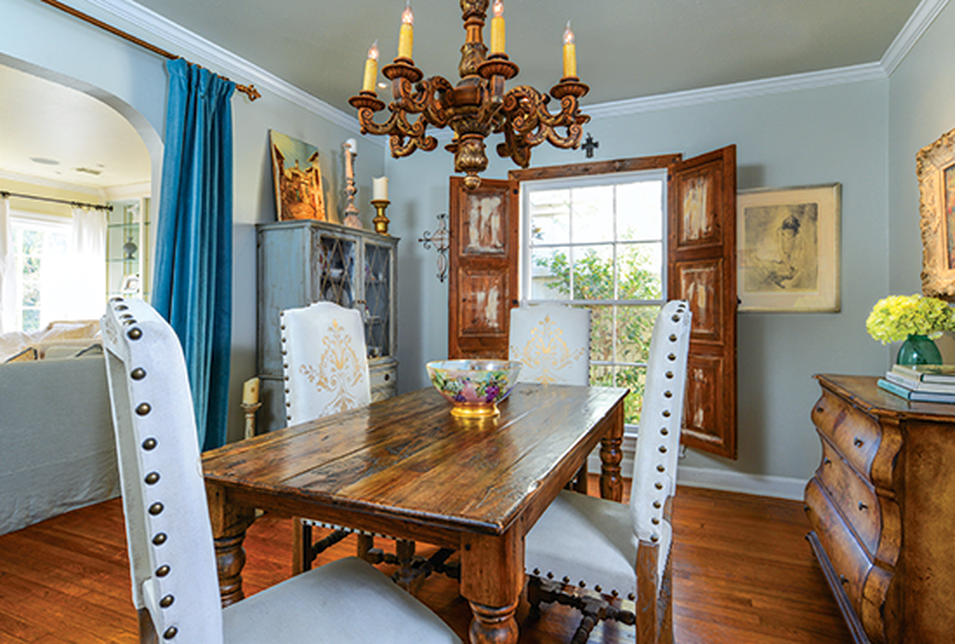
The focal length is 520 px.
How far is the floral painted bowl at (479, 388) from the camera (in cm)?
176.7
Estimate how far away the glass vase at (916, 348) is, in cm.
193.6
